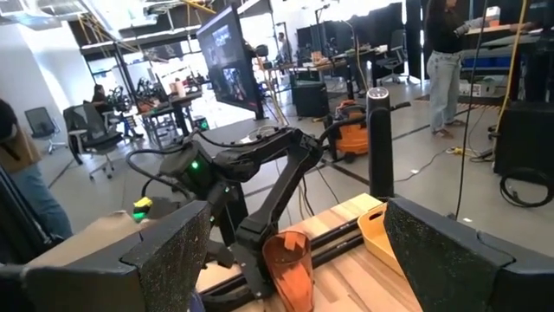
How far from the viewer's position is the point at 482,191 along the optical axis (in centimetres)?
211.5

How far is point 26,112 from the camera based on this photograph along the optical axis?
4.421 meters

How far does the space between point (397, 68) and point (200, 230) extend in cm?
619.5

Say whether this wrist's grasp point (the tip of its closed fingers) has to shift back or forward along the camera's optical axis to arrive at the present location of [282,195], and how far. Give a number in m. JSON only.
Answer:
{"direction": "forward", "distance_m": 0.518}

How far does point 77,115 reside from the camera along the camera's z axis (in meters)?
3.894

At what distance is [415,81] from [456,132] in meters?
2.668

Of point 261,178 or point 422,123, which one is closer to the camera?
point 261,178

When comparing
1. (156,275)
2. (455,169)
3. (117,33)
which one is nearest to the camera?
(156,275)

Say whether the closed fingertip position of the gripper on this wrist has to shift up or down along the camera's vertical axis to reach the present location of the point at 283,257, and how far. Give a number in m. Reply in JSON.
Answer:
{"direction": "down", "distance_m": 0.183}

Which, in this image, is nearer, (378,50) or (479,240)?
(479,240)

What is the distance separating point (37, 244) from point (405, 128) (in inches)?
150.87

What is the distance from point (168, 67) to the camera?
14.799 ft

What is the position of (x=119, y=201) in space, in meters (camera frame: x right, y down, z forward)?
(-1.751, 0.498, 3.156)

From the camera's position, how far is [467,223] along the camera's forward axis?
1.837 metres

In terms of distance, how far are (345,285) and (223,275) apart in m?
0.291

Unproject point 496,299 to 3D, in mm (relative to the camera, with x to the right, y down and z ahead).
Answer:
(49, 32, 62)

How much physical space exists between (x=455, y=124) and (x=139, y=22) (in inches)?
194.09

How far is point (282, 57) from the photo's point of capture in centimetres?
501.2

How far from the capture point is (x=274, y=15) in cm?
479.9

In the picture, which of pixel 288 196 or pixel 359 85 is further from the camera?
pixel 359 85

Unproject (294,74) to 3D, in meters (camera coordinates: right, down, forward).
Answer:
(0.369, -1.529, 5.153)

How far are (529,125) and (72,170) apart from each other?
580.4 cm

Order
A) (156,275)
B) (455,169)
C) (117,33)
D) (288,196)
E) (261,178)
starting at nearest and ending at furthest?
(156,275), (288,196), (455,169), (261,178), (117,33)

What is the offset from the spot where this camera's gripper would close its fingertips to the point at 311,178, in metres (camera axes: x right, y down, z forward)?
(0.361, 0.201, 2.756)

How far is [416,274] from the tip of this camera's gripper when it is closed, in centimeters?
4.5

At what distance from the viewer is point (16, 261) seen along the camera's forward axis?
41.0cm

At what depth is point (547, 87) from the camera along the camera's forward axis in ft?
8.286
